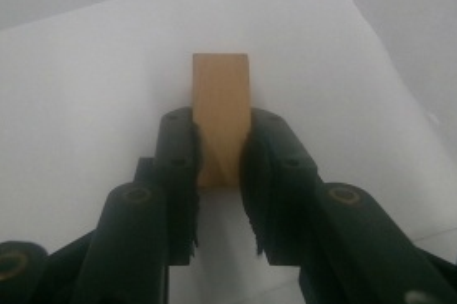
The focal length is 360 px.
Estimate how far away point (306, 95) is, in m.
0.118
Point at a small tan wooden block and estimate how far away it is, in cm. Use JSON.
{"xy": [221, 68], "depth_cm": 9.3}
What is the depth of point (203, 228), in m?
0.108
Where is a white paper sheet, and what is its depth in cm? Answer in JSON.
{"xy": [57, 90], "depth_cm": 11.8}
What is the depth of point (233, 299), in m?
0.103
